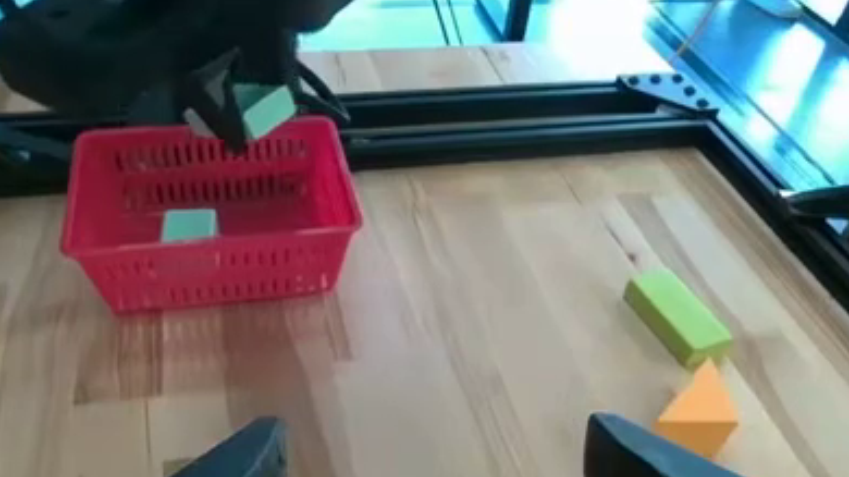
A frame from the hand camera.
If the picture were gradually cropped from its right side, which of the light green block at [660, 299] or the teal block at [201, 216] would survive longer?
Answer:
the teal block
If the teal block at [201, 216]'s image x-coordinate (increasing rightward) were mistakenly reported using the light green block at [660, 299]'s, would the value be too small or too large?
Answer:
too large
